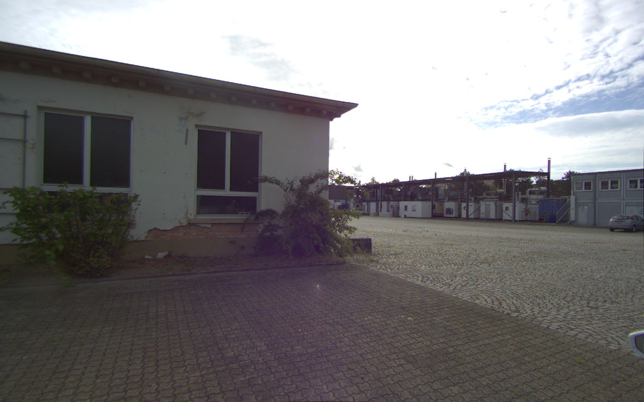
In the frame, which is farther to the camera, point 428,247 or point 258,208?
point 428,247

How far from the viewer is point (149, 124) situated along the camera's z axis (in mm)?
7555

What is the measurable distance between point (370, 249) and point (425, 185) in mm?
59127

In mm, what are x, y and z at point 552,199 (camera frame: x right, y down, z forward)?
(29954, -459, 43413)

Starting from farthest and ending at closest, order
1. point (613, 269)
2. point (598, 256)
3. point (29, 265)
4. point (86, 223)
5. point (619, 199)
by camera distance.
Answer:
1. point (619, 199)
2. point (598, 256)
3. point (613, 269)
4. point (29, 265)
5. point (86, 223)

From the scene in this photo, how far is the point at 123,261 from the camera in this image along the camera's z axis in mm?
6961

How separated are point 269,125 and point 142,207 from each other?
365cm

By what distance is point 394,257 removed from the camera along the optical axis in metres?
9.08

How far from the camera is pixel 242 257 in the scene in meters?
7.58

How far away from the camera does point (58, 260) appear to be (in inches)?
227

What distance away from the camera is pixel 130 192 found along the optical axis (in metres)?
6.65

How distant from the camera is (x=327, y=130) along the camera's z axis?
9672 mm

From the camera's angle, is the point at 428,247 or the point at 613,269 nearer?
the point at 613,269

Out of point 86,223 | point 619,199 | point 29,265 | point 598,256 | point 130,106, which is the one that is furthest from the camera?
point 619,199

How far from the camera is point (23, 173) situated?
6554 mm

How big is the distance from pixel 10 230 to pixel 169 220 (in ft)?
9.08

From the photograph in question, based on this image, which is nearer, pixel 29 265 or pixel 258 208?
pixel 29 265

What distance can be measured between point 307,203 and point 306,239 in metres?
0.84

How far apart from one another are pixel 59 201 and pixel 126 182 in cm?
162

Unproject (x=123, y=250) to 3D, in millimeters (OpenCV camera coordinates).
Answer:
(-4274, 969, 7040)

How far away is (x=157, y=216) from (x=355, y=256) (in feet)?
16.3

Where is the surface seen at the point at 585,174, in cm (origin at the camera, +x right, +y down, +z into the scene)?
(2984, -316, 3774)

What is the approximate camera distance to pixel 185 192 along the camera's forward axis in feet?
25.9
